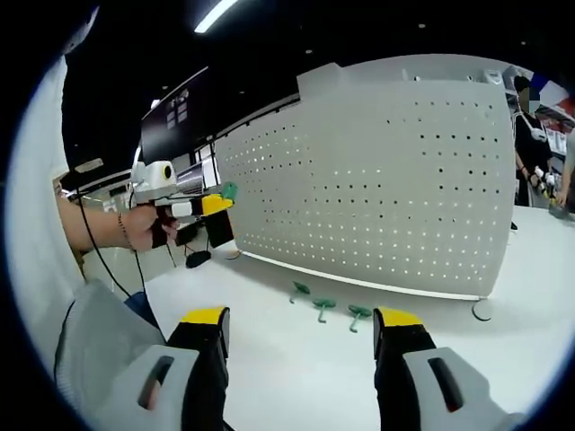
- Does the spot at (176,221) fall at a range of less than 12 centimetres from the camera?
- No.
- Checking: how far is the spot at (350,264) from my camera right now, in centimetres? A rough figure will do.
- It's about 37 centimetres away.
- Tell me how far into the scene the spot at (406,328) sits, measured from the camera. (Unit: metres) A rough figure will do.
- Somewhere near 0.07 metres.
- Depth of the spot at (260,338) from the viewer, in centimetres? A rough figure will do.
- Roughly 27 centimetres from the viewpoint.
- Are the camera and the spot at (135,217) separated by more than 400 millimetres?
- No.
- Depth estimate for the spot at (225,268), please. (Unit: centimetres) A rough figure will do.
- Maybe 53 centimetres.
